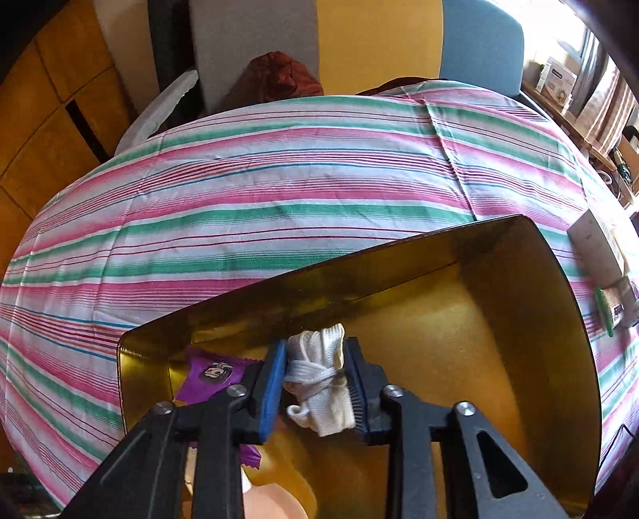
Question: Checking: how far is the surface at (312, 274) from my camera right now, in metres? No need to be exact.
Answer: 0.12 m

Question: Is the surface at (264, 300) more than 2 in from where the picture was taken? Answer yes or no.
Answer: yes

